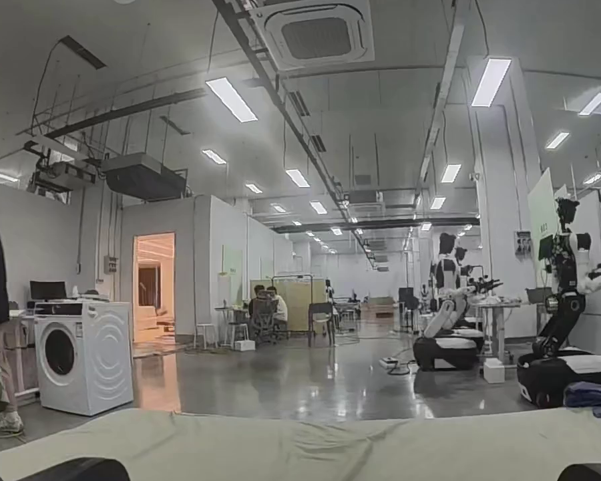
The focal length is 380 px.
the washing machine near column 81, row 366 camera distance = 239 cm
pixel column 580, row 58 camera distance = 542 cm
pixel column 600, row 319 camera distance = 295 cm
